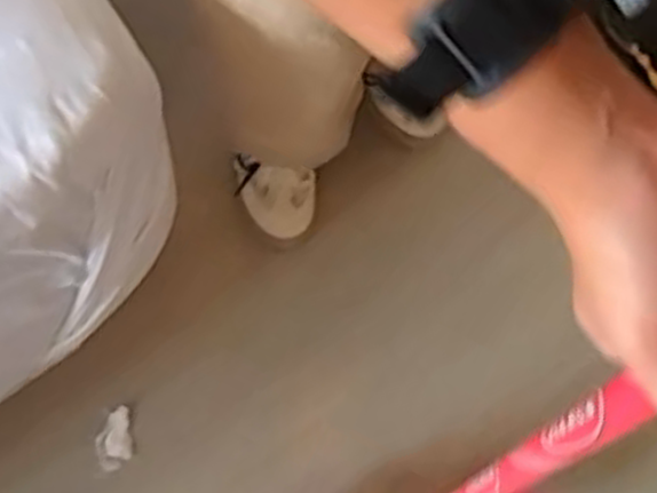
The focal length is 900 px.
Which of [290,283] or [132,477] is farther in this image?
[290,283]

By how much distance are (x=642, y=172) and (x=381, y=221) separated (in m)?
0.874

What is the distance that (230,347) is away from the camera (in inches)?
44.12

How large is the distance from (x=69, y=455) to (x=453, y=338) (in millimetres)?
485

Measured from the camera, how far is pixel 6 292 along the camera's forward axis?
62.3 centimetres

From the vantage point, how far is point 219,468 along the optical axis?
1058 millimetres

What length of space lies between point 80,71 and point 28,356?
29.7 centimetres

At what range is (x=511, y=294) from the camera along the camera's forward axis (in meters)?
1.104

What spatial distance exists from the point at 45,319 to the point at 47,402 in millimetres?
381

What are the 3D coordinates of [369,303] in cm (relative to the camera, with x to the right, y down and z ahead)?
(5.0, 7.3, 114.0)

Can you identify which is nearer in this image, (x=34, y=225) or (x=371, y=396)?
(x=34, y=225)

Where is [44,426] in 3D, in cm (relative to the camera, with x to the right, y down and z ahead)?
(-33.9, 21.4, 103.6)

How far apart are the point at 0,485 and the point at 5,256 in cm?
55.4

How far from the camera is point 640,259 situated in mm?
307

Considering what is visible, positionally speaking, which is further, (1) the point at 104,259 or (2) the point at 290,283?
(2) the point at 290,283

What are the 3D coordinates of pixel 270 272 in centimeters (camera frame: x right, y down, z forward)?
(-7.5, 3.4, 115.9)

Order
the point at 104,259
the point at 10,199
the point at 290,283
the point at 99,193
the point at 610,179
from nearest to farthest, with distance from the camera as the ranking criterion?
the point at 610,179 → the point at 10,199 → the point at 99,193 → the point at 104,259 → the point at 290,283

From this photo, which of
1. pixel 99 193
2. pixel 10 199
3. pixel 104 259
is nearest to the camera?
pixel 10 199

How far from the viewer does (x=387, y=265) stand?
1158 millimetres

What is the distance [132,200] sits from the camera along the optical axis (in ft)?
2.115

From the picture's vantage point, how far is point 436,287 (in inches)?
44.65

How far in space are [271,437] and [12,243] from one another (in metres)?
0.588

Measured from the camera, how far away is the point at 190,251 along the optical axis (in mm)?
1149
